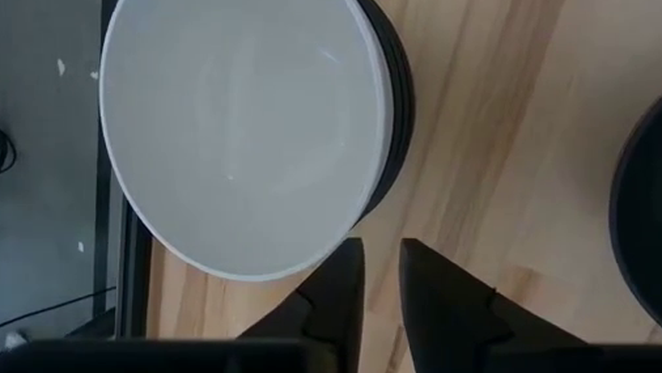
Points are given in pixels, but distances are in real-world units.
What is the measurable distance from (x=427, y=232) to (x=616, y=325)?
5.15 inches

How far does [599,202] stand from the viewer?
24.5cm

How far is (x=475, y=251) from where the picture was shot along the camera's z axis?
0.282 metres

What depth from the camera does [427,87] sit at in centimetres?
27.2

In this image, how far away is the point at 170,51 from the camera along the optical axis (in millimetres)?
216

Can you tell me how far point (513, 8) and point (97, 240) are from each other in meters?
1.464

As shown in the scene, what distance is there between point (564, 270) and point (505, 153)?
0.274ft

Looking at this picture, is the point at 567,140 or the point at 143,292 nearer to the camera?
the point at 567,140

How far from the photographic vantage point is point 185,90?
228 millimetres

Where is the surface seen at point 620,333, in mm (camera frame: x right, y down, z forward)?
(182, 92, 255)

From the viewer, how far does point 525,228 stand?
266 mm

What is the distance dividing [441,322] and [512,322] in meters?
0.013

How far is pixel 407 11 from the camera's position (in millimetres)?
267

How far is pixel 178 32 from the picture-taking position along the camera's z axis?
212 mm

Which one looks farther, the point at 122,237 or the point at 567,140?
the point at 122,237

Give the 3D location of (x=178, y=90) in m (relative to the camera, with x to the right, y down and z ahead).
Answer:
(-0.080, -0.050, 0.227)
